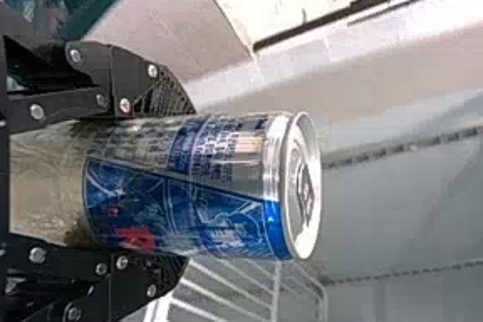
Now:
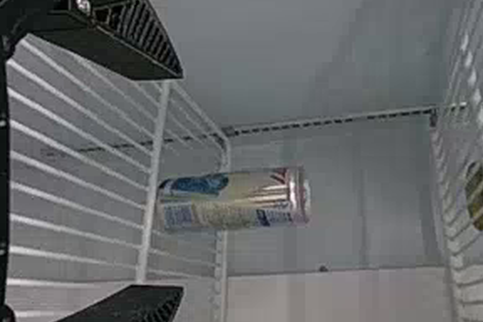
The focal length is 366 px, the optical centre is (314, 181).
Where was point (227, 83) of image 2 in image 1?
[327, 249]
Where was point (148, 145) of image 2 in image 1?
[256, 294]
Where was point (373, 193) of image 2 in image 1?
out of view
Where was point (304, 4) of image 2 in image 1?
[394, 199]
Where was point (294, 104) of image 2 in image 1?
[385, 260]
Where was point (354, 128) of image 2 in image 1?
[443, 275]
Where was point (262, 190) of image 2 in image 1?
out of view
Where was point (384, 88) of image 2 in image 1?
[469, 245]
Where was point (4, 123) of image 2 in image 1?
on the gripper
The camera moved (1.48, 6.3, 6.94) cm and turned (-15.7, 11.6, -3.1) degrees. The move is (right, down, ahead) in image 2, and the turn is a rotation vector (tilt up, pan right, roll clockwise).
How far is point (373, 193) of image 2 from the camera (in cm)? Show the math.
Same point in image 1: out of view, so can't triangulate
Depth: about 47.5 cm
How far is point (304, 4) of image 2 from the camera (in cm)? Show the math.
Same point in image 1: (394, 199)
Lens distortion: small
Without the rotation = (394, 199) rotated by (15.7, -11.6, 3.1) degrees = (321, 100)
Disparity in y = 100 - 4 = 96 px
Pixels from centre = 100 - 181 = -81 px
Depth = (focal length * move down - pixels from centre * move ahead) / disparity = (366 * 6.3 - (-81) * 6.94) / 96 = (2305.8 - (-562.14)) / 96 = 2867.94 / 96 = 29.9 cm
